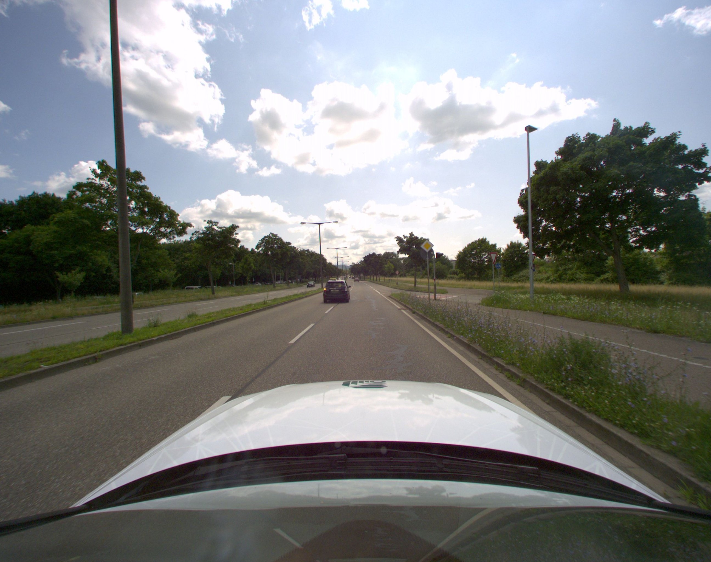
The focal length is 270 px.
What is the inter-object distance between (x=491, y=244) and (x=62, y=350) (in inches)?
2845

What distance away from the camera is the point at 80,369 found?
4.85 metres

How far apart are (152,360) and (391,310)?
9687 mm

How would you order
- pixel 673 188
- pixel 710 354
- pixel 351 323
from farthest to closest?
1. pixel 673 188
2. pixel 351 323
3. pixel 710 354

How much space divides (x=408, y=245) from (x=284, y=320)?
3136 cm

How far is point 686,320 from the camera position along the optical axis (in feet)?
19.6

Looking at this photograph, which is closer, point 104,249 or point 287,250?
point 104,249

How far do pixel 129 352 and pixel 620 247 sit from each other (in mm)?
29766

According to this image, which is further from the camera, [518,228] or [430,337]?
[518,228]

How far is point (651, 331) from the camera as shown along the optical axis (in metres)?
5.92

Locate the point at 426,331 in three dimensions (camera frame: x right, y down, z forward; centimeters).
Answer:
(195, 152, 784)

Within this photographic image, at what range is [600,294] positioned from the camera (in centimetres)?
1848

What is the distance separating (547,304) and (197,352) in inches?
434

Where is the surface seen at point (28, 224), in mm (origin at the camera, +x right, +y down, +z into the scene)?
(-44123, -7144, 35404)

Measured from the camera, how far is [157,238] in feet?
81.0

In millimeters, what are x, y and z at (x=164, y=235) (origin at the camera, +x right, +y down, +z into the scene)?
(-18003, -3977, 24466)

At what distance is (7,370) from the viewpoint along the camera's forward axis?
4.09 m

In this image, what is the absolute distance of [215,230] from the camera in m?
32.8

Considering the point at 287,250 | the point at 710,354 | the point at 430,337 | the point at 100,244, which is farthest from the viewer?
the point at 287,250

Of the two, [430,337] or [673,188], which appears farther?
[673,188]

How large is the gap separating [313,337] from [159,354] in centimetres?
344

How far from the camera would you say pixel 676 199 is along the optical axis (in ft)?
55.9

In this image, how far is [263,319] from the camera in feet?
35.9
